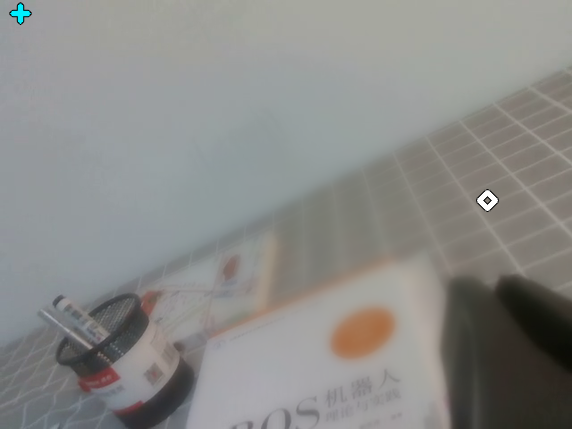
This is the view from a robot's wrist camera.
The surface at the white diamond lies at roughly 21 inches from the camera.
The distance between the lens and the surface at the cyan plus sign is 27 inches.
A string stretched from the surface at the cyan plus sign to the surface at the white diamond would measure 24 inches.
